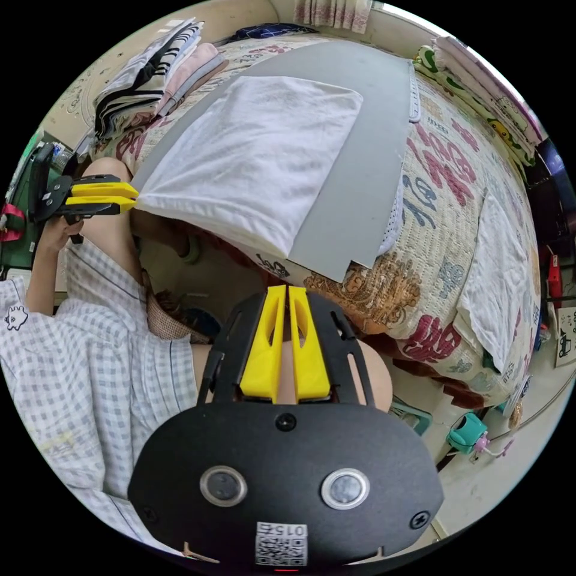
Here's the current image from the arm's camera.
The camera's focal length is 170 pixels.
* **distance camera to the spot at pixel column 339, row 150:** 0.244 m.
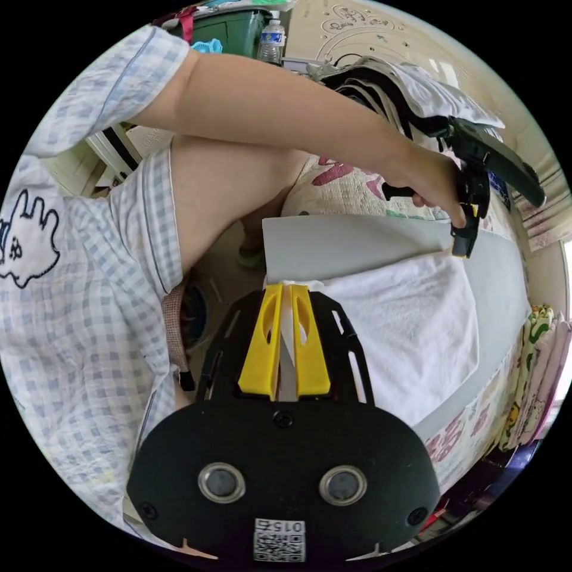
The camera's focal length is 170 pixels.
* **distance camera to the spot at pixel column 308, row 375:** 0.063 m.
